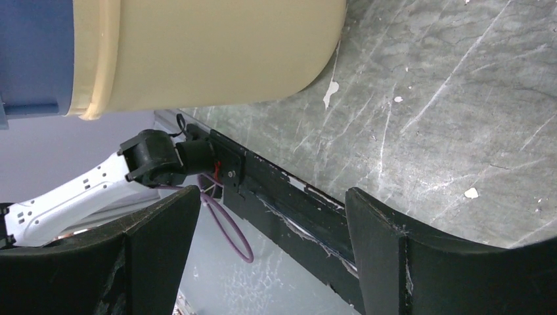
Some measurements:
the blue container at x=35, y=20 sideways distance from gripper	11.7 centimetres to the left.
TCP to the blue container along tool axis	5.9 centimetres.
